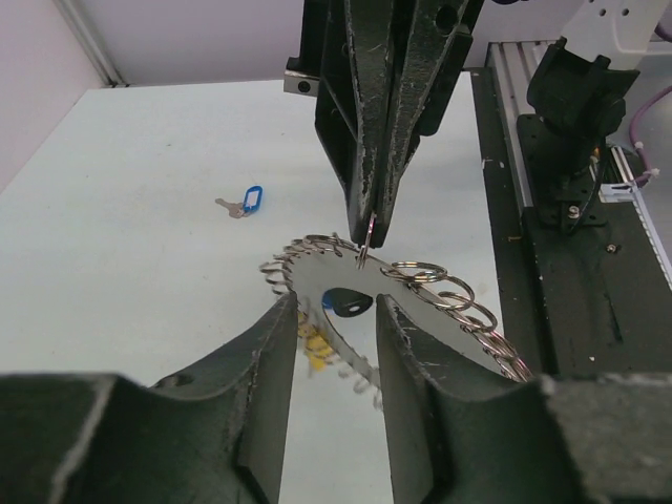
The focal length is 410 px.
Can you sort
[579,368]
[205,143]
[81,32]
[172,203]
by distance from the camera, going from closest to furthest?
[579,368] → [172,203] → [205,143] → [81,32]

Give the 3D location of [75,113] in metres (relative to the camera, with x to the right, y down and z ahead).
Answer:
(-0.471, -0.251, 0.723)

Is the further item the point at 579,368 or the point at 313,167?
the point at 313,167

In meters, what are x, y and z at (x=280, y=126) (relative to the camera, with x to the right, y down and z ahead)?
(-0.090, -0.198, 0.630)

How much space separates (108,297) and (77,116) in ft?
1.414

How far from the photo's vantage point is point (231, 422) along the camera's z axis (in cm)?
6.2

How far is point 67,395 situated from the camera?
34mm

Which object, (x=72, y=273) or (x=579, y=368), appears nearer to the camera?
(x=579, y=368)

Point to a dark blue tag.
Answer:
(352, 305)

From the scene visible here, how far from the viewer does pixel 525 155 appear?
518 millimetres

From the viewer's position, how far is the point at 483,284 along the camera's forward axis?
426 millimetres

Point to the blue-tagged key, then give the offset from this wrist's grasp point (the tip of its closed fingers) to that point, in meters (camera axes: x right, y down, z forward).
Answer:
[246, 202], offset (-0.120, -0.087, 0.386)

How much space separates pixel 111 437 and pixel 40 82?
2.769 feet

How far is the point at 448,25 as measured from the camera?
0.144 m

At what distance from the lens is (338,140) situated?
0.596 ft

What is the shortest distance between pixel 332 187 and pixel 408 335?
447mm

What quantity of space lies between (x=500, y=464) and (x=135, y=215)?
587 mm

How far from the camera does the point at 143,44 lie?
0.761m

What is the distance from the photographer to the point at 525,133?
53.8 cm
